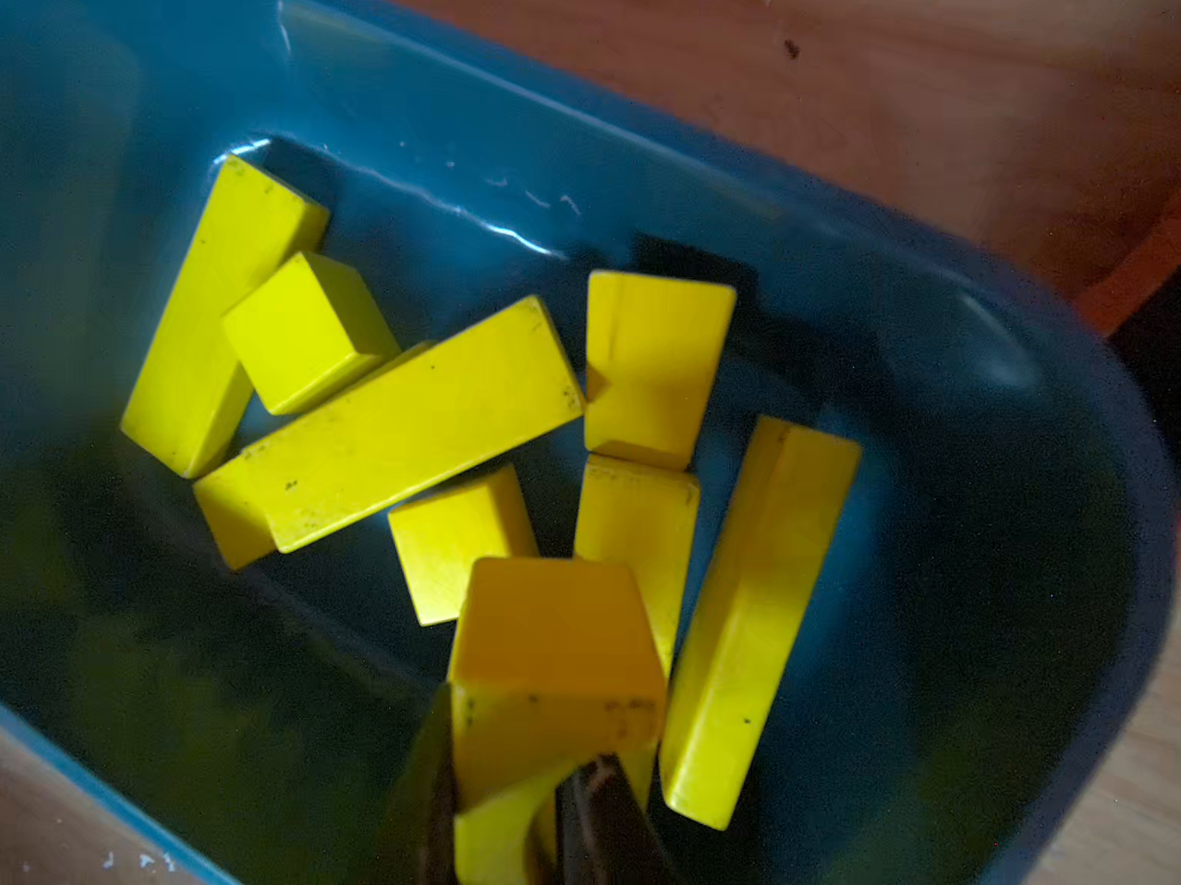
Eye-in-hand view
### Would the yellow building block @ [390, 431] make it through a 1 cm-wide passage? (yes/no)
no

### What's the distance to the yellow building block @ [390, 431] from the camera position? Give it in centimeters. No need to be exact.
Maybe 13 cm.

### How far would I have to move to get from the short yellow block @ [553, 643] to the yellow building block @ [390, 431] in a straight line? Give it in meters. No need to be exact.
Close to 0.08 m.

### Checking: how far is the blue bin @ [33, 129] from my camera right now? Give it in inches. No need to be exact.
5 in or so.

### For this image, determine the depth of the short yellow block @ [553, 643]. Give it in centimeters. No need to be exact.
It's roughly 7 cm from the lens.

